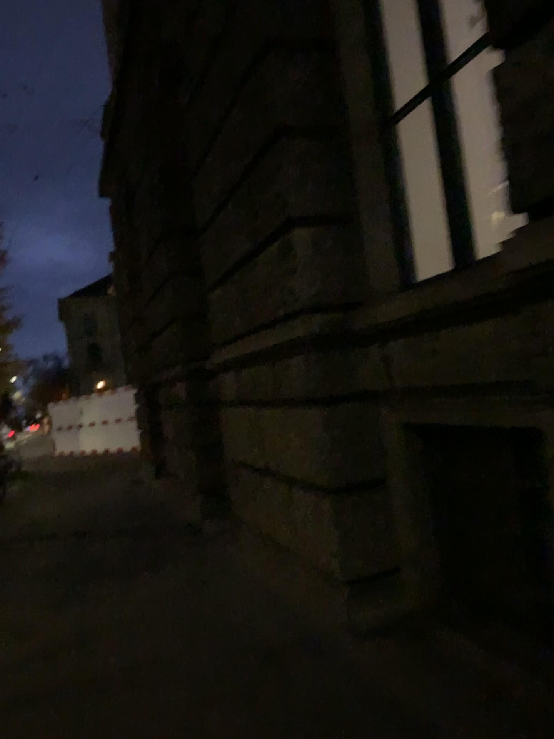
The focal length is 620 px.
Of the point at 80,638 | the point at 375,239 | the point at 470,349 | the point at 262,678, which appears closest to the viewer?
the point at 470,349

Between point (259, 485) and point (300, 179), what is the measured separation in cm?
225

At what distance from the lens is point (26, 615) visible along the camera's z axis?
4492 mm

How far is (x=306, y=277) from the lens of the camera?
354 centimetres

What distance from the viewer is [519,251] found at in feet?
5.94

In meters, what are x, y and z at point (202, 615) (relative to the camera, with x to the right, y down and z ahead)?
(-0.49, 1.68, 4.11)

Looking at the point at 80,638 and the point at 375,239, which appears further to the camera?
the point at 80,638

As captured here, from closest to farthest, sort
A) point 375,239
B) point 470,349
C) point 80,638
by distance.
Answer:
point 470,349
point 375,239
point 80,638

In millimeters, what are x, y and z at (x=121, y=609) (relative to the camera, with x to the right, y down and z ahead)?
(-1102, 1766, 4402)

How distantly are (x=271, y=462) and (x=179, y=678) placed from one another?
58.9 inches

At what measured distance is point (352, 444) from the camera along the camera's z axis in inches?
135

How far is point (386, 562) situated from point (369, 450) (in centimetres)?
65

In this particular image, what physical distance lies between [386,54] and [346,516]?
2.75 m

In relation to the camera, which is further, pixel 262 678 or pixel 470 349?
pixel 262 678

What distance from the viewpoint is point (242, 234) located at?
4.30 meters

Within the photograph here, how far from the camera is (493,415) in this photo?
2658 mm

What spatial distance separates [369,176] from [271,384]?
1418mm

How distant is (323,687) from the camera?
2.84 metres

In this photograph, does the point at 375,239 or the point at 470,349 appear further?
the point at 375,239

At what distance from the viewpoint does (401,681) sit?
2768 millimetres

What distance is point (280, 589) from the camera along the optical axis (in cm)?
426

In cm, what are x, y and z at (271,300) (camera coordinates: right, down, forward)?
(-3, -39, 397)

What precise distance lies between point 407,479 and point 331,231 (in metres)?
1.45
